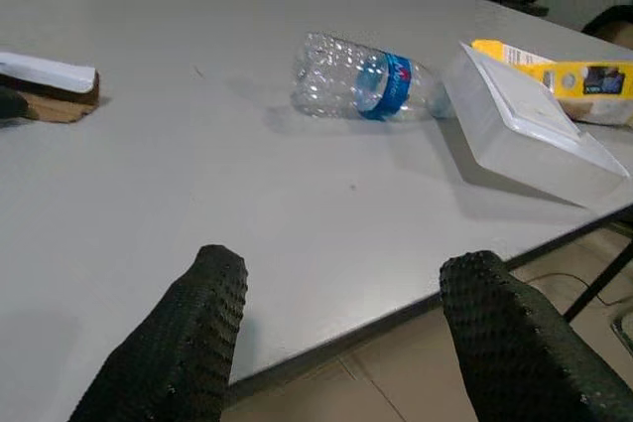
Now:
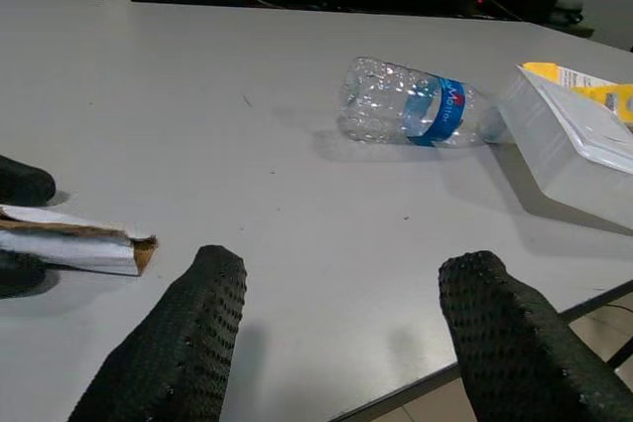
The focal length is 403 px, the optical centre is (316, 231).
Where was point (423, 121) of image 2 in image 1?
[373, 96]
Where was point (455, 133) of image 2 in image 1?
[403, 108]
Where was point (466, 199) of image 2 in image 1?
[411, 170]
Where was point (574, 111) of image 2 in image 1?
[509, 87]
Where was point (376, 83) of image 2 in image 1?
[325, 59]
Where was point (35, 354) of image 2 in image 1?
out of view
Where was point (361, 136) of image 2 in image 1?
[313, 110]
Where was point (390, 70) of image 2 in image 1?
[338, 46]
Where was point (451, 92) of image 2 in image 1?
[398, 68]
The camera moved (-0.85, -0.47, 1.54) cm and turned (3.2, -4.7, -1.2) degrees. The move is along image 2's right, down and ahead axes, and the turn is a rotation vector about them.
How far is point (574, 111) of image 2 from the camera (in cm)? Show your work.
Match in image 1: (509, 87)
Lens distortion: small
With the camera's turn undone = (509, 87) rotated by (-3.2, 4.7, 1.2) degrees = (550, 111)
Parallax in x = 550 − 574 = -24 px
Pixels from centre = 550 − 316 = 234 px
Depth = (focal length × move right − pixels from centre × move ahead) ÷ parallax = (403 × (-0.85) − 234 × 1.54) ÷ (-24) = (-342.55 − 360.36) ÷ (-24) = -702.91 ÷ (-24) = 29.3 cm
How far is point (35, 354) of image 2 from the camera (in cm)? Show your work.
Match in image 1: out of view, so can't triangulate
Estimated depth ≈ 13.8 cm
